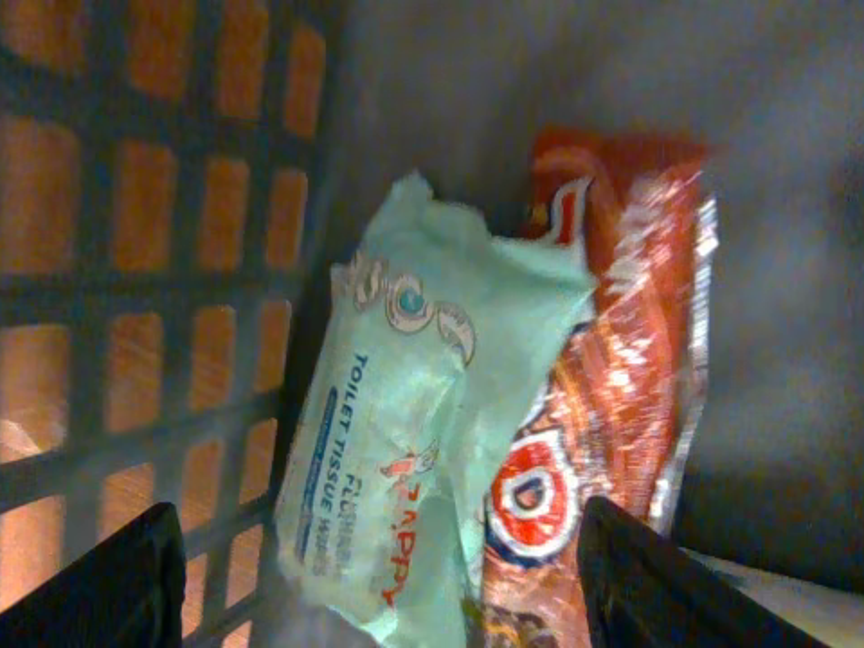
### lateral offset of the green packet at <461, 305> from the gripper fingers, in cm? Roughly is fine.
2cm right

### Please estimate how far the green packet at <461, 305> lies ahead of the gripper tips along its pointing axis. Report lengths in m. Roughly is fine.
0.06m

